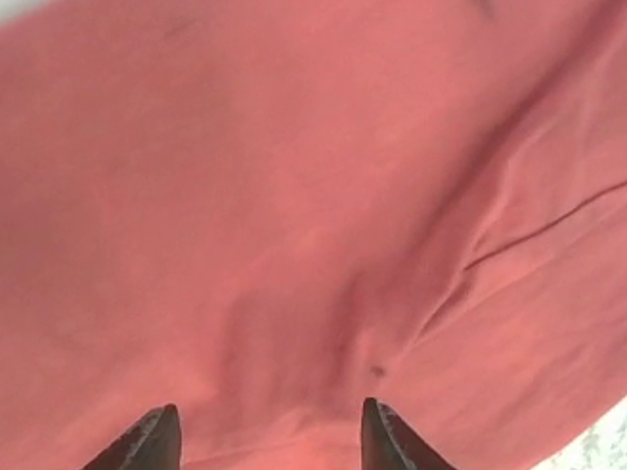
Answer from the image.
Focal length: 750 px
Q: How far does the spot at (58, 102) lie from the point of view of this shot? Roughly is fine.
A: about 203 mm
Q: Tell me the distance from the viewpoint to the spot at (199, 228). Roughly is fine.
A: about 226 mm
Q: Estimate the distance between the camera and the spot at (585, 100). Roughly is fine.
A: about 295 mm
Q: In this picture, how far from the camera is the spot at (71, 356)? Roughly is fine.
A: about 211 mm
